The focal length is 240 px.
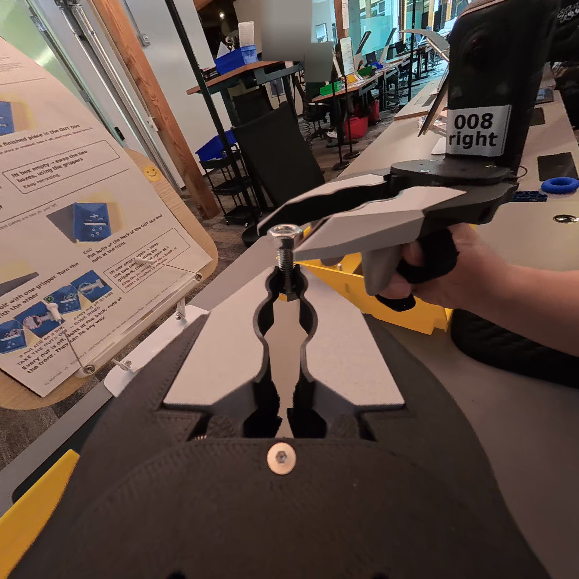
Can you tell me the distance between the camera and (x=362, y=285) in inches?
14.96

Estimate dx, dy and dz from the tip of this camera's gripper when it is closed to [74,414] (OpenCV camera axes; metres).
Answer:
(-0.391, 0.241, 0.289)

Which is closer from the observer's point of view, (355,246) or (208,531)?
(208,531)

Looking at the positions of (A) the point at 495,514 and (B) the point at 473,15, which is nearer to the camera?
(A) the point at 495,514

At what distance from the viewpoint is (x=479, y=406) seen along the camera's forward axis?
0.29m

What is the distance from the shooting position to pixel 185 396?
0.218ft

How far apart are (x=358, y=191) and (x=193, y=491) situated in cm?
16.7

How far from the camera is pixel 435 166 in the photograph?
0.17 metres

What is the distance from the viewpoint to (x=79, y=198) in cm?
32.8

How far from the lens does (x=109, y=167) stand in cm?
35.2

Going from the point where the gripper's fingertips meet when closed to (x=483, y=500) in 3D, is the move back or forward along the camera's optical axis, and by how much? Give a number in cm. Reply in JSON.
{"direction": "back", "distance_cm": 10.5}

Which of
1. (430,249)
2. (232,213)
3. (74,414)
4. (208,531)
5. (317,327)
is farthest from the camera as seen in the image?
(232,213)

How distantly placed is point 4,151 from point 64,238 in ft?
0.36

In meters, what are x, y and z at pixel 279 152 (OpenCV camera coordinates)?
(-0.044, -0.585, 1.035)

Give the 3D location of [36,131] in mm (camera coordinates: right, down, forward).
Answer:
(-322, -201, 309)

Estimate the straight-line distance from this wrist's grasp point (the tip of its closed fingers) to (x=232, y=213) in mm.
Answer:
2837

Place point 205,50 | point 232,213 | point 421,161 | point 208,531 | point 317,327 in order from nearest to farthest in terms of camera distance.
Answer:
point 208,531 → point 317,327 → point 421,161 → point 232,213 → point 205,50

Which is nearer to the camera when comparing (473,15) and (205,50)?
(473,15)

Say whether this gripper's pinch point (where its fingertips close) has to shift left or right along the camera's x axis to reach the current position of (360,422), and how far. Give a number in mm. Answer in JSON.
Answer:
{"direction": "right", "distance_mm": 19}

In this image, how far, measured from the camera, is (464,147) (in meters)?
0.17

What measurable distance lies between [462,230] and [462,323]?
23.3 cm

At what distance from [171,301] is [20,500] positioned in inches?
9.90

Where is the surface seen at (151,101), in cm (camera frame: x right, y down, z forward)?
(-132.8, -180.3, 233.2)

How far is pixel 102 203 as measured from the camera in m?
0.34

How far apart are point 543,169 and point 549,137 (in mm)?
276

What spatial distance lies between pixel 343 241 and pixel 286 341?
34.9cm

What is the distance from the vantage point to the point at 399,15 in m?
4.81
